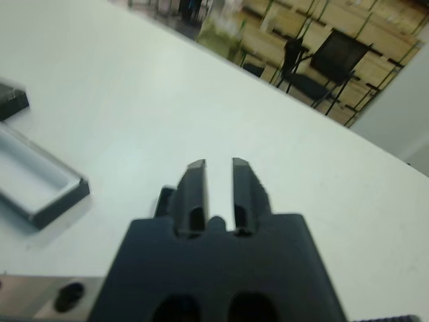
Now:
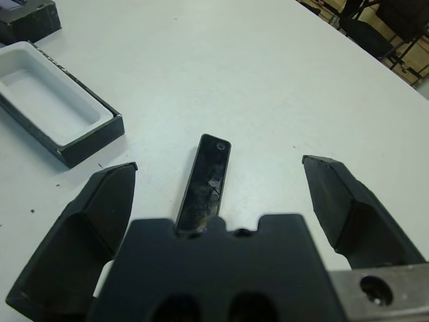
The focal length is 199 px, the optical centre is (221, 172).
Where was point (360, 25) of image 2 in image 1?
[298, 77]
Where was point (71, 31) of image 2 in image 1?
[39, 108]
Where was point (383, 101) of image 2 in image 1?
[316, 139]
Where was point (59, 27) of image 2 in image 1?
[27, 106]
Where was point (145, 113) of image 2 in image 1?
[110, 172]
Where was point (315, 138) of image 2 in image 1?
[261, 176]
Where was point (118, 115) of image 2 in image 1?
[85, 179]
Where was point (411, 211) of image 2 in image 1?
[350, 228]
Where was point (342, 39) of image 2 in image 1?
[278, 93]
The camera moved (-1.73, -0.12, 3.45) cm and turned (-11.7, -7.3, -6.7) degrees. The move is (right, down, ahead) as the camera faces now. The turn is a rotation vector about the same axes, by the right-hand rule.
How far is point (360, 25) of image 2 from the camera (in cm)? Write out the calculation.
Match in image 1: (298, 77)
Lens distortion: small
Without the rotation = (298, 77) rotated by (11.7, 7.3, 6.7) degrees = (358, 26)
Disparity in x = 358 − 360 = -2 px, too small to triangulate
Depth ≈ 160.5 cm
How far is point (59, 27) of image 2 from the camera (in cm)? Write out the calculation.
Match in image 1: (27, 106)
Lens distortion: too large to triangulate
Depth ≈ 19.7 cm
